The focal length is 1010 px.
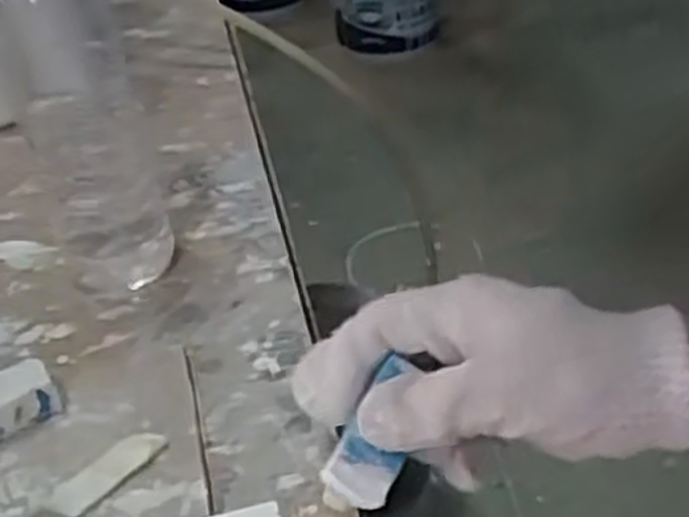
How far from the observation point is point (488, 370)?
360 millimetres

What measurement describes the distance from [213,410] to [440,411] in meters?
0.140

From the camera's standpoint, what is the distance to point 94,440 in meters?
0.441

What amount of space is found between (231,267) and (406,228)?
1448mm

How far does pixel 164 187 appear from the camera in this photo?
0.628m

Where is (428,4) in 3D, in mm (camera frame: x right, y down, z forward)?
(211, -623, 2530)

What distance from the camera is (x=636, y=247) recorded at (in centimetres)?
212.4

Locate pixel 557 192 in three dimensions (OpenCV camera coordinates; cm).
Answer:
(44.0, -13.3, 207.7)

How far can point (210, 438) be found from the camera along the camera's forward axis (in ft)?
1.458

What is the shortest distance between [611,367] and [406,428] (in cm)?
7.6

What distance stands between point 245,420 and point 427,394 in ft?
0.397

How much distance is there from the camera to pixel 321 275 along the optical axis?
6.522ft

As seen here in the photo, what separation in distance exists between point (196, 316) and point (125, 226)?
0.191 feet

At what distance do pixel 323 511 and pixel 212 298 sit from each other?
0.526ft

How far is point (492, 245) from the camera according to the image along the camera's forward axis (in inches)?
78.64

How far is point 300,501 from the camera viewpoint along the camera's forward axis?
40.9cm

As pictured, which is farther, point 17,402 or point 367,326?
point 17,402

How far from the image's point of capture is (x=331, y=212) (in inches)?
80.25

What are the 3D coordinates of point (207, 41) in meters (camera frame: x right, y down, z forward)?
(-0.103, -0.163, 0.785)
